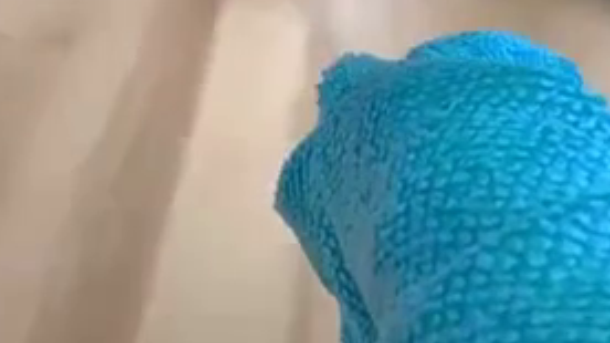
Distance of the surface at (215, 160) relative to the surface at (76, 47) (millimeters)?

68 millimeters

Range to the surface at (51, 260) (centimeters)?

21.3 centimeters

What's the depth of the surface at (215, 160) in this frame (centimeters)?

25.3 centimeters

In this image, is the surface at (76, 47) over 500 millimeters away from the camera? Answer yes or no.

No

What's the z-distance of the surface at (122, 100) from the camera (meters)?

0.264 meters

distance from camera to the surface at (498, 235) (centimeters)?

7.3 centimeters

